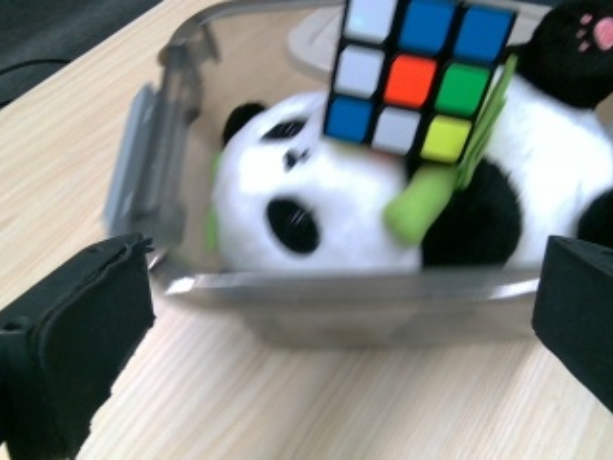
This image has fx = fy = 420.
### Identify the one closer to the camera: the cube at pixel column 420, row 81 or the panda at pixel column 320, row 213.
The cube

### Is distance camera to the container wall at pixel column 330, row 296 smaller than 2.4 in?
No

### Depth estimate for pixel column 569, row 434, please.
Roughly 8.7 in

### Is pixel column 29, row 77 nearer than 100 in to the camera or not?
Yes

